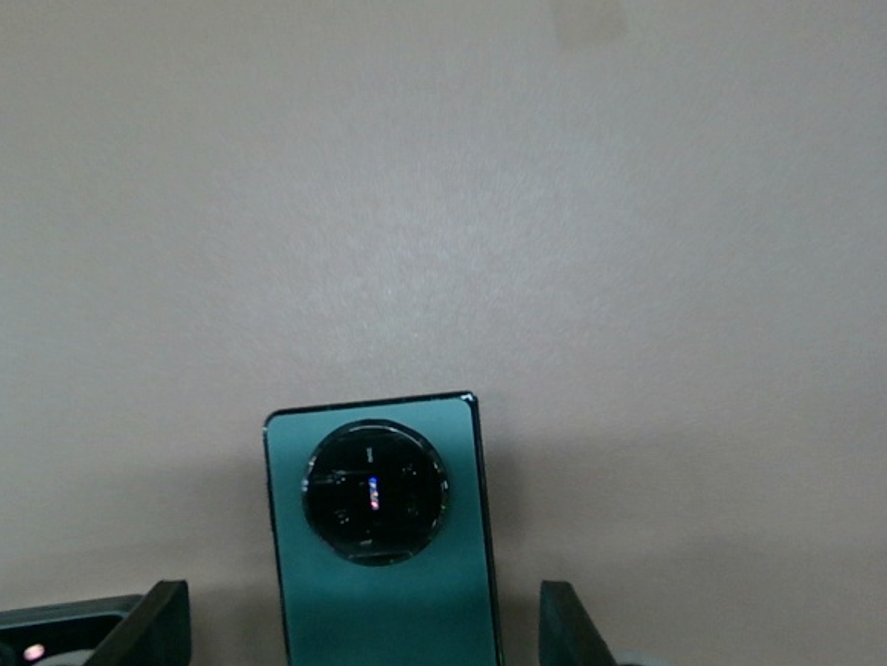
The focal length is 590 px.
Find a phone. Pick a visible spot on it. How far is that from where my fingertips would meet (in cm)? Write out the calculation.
Where the fingertips would meet: at (365, 595), depth: about 16.4 cm
Phone: at (375, 483), depth: about 16.8 cm
Forward = object depth - fingertip depth = 16.8 - 16.4 = 0.4 cm
Right of the fingertips: about 0.3 cm
Down from the fingertips: about -3.1 cm
Straight-line distance = sqrt(forward^2 + right^2 + down^2) = sqrt(0.4^2 + 0.3^2 + (-3.1)^2) = 3.1 cm
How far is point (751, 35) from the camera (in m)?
0.198
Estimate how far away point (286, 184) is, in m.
0.205
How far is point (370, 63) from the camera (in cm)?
20.3
